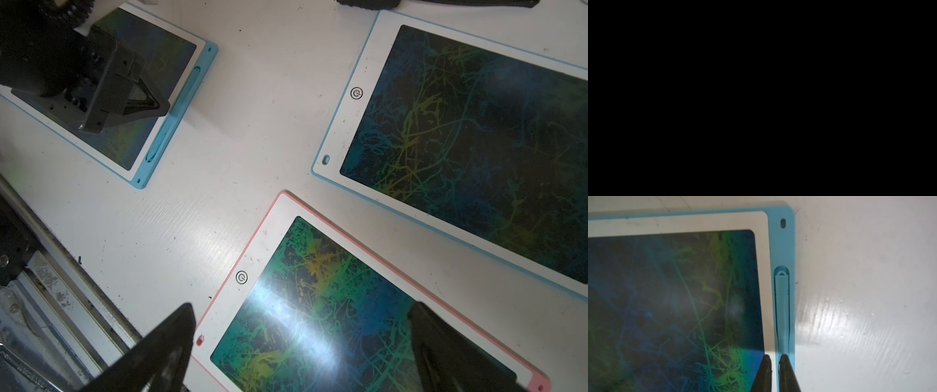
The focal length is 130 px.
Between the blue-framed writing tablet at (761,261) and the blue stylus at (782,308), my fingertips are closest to the blue stylus.
